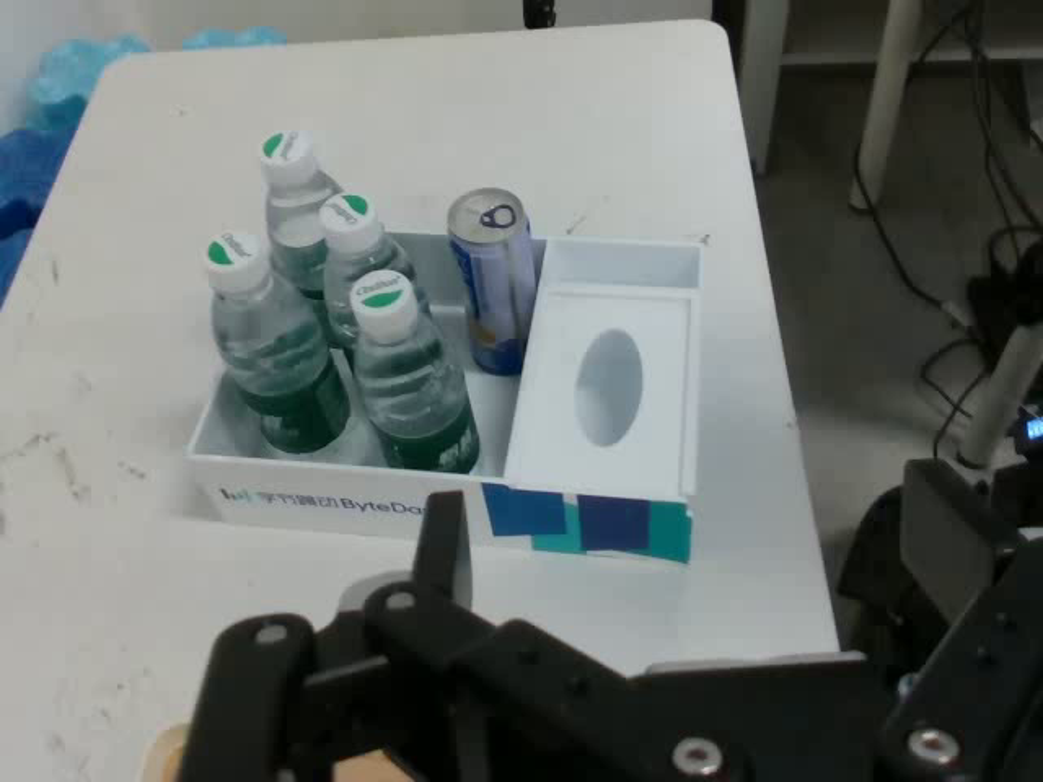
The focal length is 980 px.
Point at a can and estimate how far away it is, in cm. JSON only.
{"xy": [491, 240], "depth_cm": 59.1}
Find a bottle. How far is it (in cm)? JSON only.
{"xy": [411, 383], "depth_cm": 52.3}
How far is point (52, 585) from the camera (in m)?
0.625
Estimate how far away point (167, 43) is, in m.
1.196
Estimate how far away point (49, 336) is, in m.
0.749
